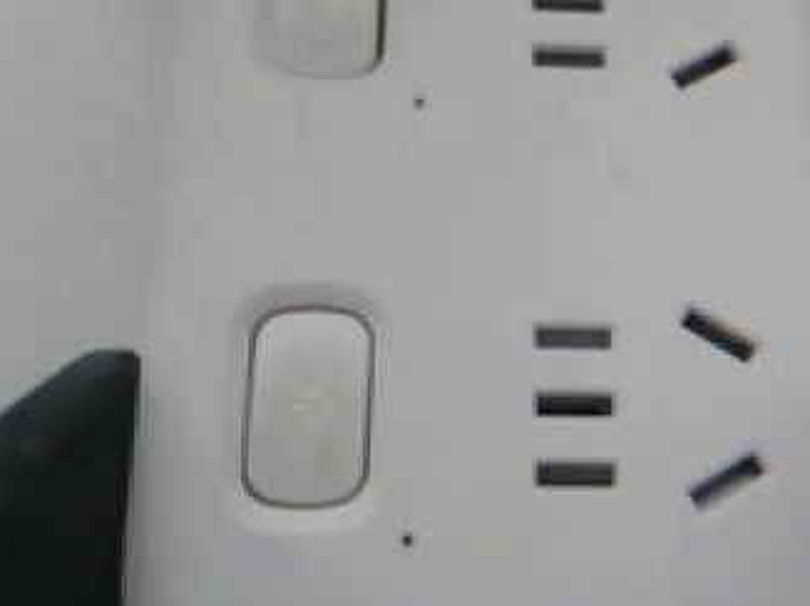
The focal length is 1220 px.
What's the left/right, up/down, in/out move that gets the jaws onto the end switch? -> 2.0 centimeters left, 1.1 centimeters up, 0.3 centimeters back
